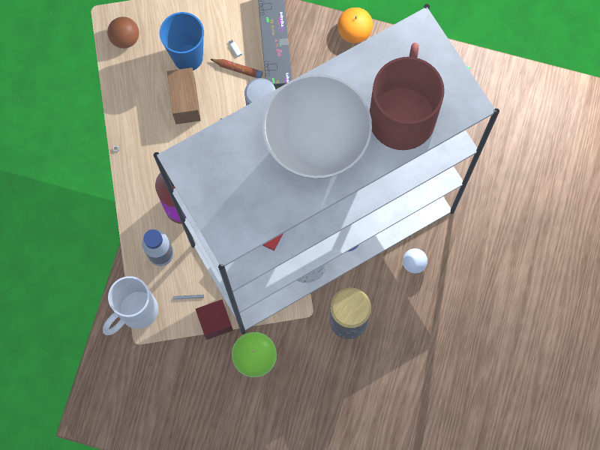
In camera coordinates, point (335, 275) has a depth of 6.6 feet.
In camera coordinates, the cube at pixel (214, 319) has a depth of 6.4 feet.
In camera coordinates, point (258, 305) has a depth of 6.6 feet.
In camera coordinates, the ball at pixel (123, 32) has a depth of 6.8 feet.
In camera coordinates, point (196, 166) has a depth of 5.1 feet.
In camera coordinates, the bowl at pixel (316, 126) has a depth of 5.1 feet.
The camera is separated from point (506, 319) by 6.6 feet.
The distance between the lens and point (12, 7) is 9.8 feet.
